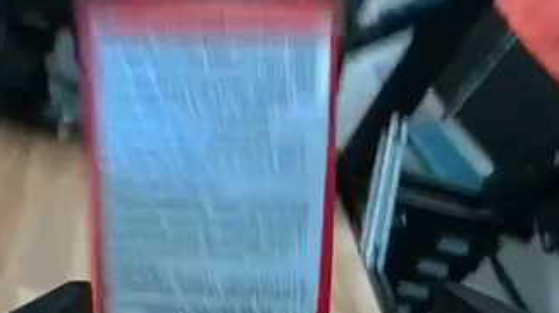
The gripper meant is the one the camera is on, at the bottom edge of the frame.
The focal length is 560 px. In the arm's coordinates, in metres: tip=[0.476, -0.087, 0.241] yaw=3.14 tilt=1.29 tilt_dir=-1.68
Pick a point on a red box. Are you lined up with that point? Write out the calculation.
Red box: pixel (208, 47)
Where the gripper would land if lowered straight down: (269, 309)
Gap right in the image ≈ -0.027 m
Gap up in the image ≈ 0.010 m
Image right, in the arm's axes = (cos(yaw), sin(yaw)) = (cos(3.14), sin(3.14)) = (-1.000, 0.002)
Image up, in the arm's axes = (-sin(yaw), cos(yaw)) = (-0.002, -1.000)
Move = gap right × image right + gap up × image up = -0.027 × (-1.000, 0.002) + 0.010 × (-0.002, -1.000) = (0.027, -0.010) m
New position = tip + move = (0.476, -0.087) + (0.027, -0.010) = (0.503, -0.097) m
Distance to move = √(0.027² + (-0.010)²) = 0.029 m
Lined up (within 0.02 m)? 0.029 ≥ 0.02, so no
